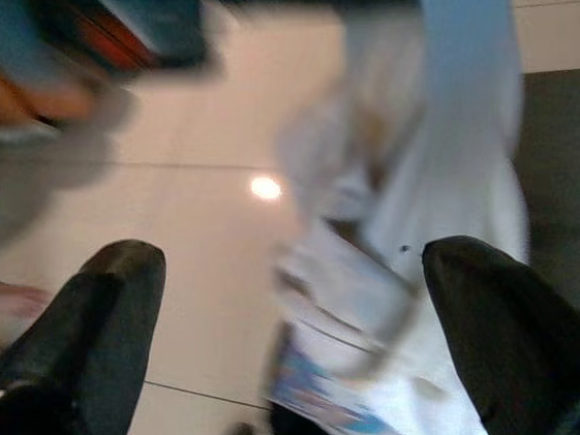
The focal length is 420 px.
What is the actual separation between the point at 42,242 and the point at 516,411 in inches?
37.52

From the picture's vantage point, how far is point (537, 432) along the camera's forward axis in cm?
6.3

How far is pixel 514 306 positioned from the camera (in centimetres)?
6.9

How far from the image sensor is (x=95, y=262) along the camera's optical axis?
0.082 meters

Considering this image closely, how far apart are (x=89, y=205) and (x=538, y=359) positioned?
0.915 meters

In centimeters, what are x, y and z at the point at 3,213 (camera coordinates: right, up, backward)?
(-63.2, 0.9, -91.1)

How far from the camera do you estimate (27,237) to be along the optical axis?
0.865 m

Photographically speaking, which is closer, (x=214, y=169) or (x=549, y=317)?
(x=549, y=317)

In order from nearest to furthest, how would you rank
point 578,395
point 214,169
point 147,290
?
point 578,395
point 147,290
point 214,169

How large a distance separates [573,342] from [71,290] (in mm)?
82

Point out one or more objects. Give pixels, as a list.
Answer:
- garment [409, 255]

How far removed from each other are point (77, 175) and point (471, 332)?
37.85 inches

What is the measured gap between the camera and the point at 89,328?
65mm

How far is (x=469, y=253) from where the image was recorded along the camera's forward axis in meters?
0.087

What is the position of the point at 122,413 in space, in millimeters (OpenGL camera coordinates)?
(-30, -35, -75)

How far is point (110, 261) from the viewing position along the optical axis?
3.20 inches

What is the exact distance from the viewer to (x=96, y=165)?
89.0 centimetres

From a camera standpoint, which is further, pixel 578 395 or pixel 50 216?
pixel 50 216
